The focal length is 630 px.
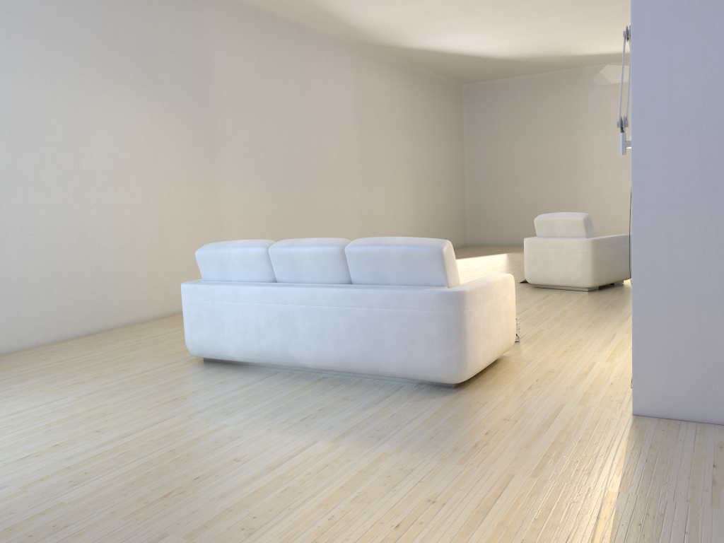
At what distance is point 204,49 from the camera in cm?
697

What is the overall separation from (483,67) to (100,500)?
11.4 m

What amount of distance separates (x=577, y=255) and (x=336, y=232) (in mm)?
3829

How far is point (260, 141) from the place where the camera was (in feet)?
25.7

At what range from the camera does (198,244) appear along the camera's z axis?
692 centimetres

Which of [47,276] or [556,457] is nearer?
[556,457]

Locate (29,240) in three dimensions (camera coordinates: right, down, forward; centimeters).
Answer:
(-277, -26, 523)

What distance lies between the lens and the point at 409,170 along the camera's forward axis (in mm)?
11545

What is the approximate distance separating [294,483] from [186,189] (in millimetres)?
4940

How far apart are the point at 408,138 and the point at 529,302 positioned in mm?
5955

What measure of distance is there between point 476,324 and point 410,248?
0.56 m

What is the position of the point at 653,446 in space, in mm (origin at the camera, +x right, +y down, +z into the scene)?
(1207, 724, 2596)

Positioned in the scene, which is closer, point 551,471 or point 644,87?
point 551,471

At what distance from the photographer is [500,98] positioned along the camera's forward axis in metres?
13.5

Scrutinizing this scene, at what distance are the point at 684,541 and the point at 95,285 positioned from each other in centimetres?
524

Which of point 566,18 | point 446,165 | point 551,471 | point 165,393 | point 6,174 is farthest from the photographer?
point 446,165

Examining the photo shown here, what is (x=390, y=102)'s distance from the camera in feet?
35.7

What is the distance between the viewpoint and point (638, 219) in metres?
2.86

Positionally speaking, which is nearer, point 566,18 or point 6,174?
point 6,174

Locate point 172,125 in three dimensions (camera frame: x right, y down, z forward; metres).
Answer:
(-1.99, -1.53, 6.57)

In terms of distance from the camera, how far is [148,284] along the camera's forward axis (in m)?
6.33

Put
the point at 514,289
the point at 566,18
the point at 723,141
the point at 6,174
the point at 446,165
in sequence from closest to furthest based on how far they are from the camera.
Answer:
the point at 723,141, the point at 514,289, the point at 6,174, the point at 566,18, the point at 446,165

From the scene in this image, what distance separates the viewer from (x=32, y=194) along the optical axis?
17.2 ft
